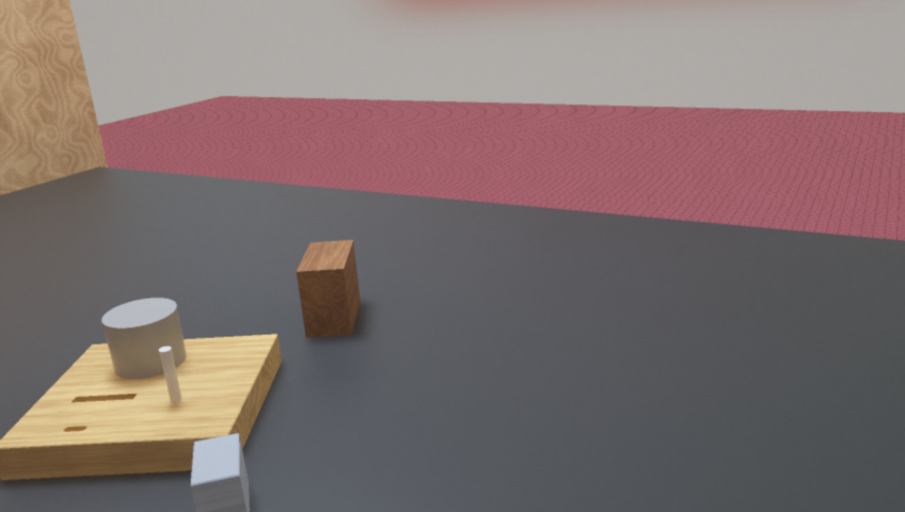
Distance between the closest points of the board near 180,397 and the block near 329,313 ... 0.03 meters
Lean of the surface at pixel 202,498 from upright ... 0 deg
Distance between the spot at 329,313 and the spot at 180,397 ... 0.12 meters
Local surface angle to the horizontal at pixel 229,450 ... 0 deg
